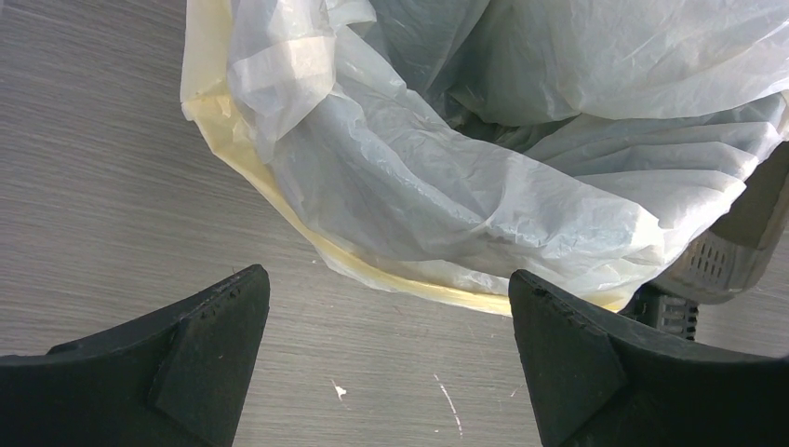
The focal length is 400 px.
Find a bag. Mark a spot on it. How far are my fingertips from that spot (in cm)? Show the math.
Where the fingertips would meet: pixel (387, 274), depth ≈ 14.9 cm
Bag: pixel (428, 211), depth ≈ 12.2 cm
Forward = object depth - fingertip depth = 12.2 - 14.9 = -2.7 cm
Right of the fingertips ≈ 1.3 cm
Down from the fingertips ≈ -2.2 cm
Total distance = sqrt(forward^2 + right^2 + down^2) = sqrt((-2.7)^2 + 1.3^2 + (-2.2)^2) = 3.7 cm
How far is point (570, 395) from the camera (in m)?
0.095
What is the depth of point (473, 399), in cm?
42.4
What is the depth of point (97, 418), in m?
0.063
